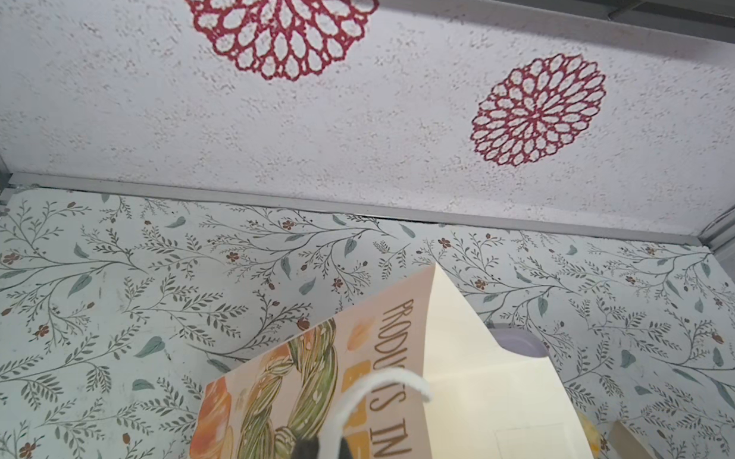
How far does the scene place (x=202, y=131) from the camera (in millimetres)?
520

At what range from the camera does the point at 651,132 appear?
24.99 inches

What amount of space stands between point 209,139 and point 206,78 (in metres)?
0.09

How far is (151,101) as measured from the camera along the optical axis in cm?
47.9

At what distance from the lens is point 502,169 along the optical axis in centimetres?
65.2

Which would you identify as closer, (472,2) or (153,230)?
(472,2)

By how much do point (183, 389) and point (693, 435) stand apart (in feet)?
1.99

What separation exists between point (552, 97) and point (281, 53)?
0.36m

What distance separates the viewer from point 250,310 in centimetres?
47.5

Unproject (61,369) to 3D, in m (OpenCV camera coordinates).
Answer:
(-0.318, 0.136, 0.379)

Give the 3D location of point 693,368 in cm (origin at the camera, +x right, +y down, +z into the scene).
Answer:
(43.7, 17.8, 60.2)

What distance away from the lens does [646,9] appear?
1.223ft

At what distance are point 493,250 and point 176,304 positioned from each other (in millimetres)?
461

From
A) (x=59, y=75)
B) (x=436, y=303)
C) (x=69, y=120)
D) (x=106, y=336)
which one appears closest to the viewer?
(x=436, y=303)

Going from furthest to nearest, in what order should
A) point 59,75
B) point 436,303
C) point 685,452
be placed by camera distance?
1. point 685,452
2. point 59,75
3. point 436,303

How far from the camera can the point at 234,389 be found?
299mm

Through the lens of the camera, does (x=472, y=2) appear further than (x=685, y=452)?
No

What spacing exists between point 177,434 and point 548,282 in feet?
1.75

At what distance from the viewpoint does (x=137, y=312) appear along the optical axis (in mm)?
436

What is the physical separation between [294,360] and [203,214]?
1.166ft

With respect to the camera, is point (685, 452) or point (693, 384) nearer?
point (685, 452)

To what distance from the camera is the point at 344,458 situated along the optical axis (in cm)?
8.3

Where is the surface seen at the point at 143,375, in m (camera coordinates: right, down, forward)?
(-0.239, 0.145, 0.398)
